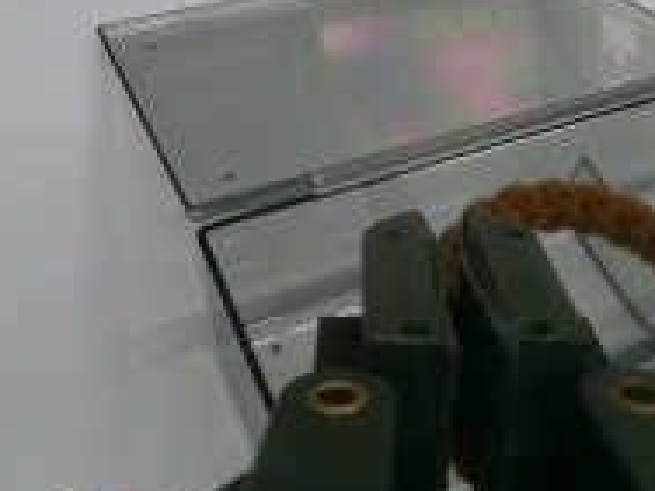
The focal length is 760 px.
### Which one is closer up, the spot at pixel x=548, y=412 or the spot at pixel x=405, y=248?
The spot at pixel x=548, y=412.

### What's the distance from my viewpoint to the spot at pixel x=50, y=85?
Around 26.0 cm.

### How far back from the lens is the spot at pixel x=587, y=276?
Around 23.1 cm.

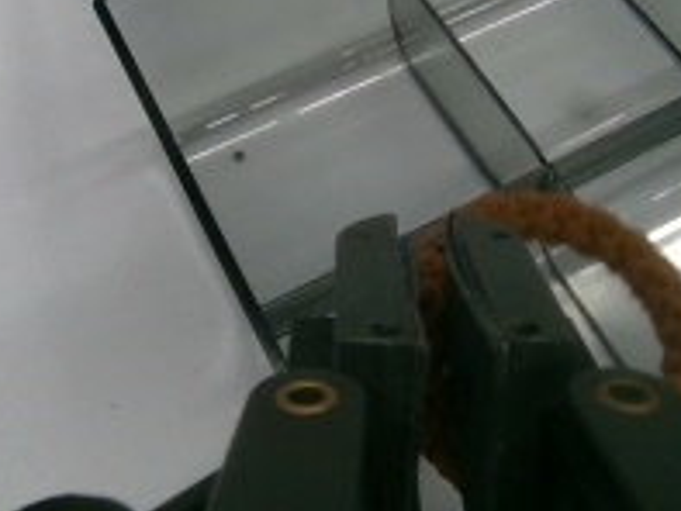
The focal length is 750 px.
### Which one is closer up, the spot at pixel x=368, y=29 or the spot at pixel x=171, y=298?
The spot at pixel x=171, y=298.

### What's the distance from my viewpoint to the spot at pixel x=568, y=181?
Around 15.7 cm.

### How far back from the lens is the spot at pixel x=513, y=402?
Around 7.6 cm.

